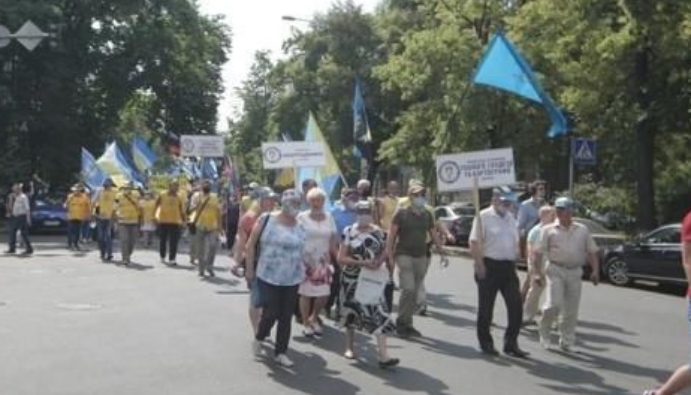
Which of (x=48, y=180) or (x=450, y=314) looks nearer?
(x=450, y=314)

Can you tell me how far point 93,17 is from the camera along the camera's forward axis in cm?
4044

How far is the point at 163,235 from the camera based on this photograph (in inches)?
728

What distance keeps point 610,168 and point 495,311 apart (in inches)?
813

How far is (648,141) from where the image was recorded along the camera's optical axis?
24.7 metres

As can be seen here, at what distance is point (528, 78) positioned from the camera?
36.9ft

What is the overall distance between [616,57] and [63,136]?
83.1ft

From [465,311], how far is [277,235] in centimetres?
490

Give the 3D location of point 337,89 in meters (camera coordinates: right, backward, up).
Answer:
(-0.48, -48.95, 6.26)

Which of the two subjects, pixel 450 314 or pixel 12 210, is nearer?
pixel 450 314

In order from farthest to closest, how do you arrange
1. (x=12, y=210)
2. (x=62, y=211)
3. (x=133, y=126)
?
(x=133, y=126) > (x=62, y=211) > (x=12, y=210)

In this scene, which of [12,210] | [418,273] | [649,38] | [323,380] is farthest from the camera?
[649,38]

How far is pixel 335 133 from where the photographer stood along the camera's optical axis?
1976 inches

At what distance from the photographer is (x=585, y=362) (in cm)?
859

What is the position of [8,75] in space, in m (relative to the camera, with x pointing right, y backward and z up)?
(-15.75, -39.35, 5.69)

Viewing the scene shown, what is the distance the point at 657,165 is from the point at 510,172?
2266 centimetres

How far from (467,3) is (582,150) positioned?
45.5ft

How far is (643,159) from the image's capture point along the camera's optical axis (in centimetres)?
2461

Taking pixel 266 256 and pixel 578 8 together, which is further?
pixel 578 8

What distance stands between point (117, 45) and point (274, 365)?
36.1 meters

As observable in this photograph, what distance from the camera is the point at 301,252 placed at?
322 inches

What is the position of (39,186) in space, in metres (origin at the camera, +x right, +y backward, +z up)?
(-13.50, -37.22, 0.49)

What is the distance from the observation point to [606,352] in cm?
924
